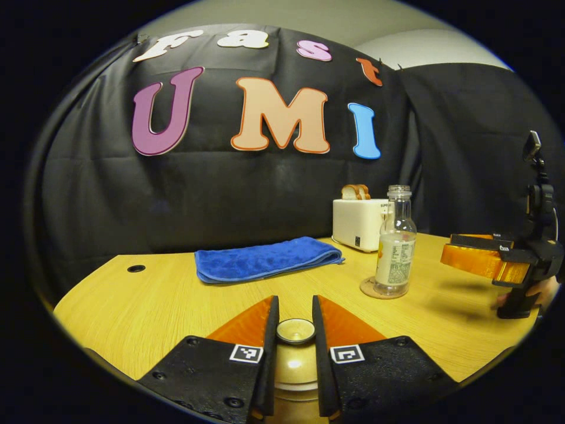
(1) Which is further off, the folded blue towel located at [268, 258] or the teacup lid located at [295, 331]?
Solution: The folded blue towel is further away.
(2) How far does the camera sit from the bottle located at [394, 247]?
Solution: The camera is 227 millimetres from the bottle located at [394, 247].
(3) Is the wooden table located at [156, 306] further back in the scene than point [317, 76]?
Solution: No.
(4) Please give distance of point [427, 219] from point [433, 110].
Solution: They're about 589 millimetres apart.
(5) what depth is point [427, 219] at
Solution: Somewhere near 674 millimetres.
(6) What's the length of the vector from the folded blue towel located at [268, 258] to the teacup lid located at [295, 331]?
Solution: About 323 millimetres.
